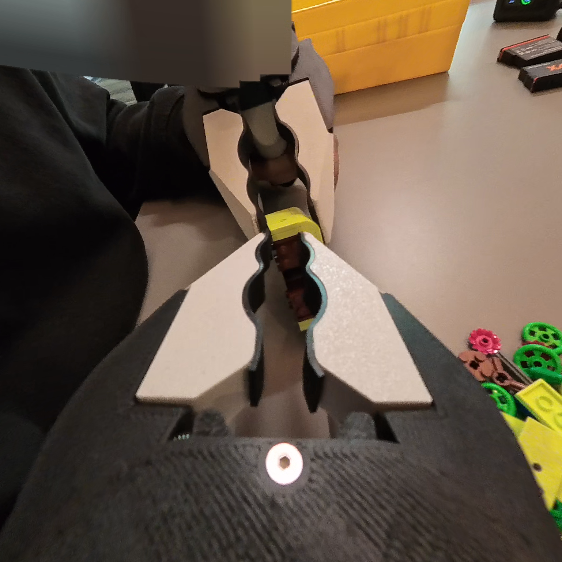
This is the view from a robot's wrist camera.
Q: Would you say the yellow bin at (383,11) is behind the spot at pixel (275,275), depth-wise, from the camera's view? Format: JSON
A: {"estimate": true}
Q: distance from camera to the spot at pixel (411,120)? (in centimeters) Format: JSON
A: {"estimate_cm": 31.0}
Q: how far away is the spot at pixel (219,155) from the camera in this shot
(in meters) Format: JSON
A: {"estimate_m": 0.171}
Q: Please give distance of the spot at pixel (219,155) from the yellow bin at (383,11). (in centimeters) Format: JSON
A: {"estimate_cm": 29.6}
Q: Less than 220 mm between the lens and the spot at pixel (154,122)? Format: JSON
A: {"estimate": false}
